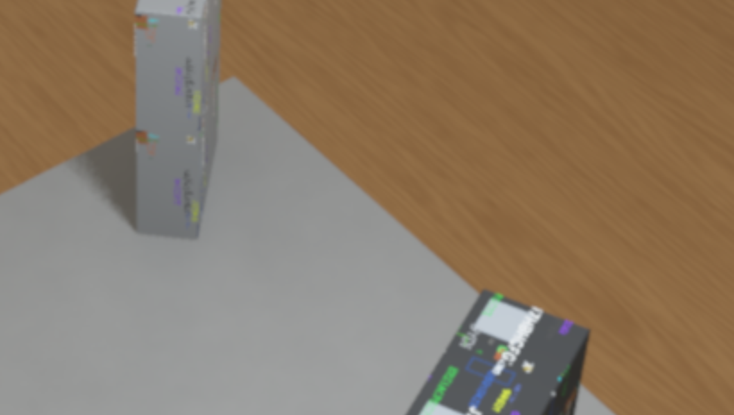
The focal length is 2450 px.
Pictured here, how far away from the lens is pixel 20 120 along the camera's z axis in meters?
2.74

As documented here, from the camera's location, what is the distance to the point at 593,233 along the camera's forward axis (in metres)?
2.67

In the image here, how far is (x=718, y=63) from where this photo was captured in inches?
113.09

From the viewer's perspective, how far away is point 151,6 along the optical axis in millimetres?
1377

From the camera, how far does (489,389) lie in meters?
1.20

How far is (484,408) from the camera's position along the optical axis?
3.894ft

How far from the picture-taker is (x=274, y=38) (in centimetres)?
285.8

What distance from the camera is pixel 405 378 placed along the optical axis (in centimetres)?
143.4

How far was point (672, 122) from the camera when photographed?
110.11 inches
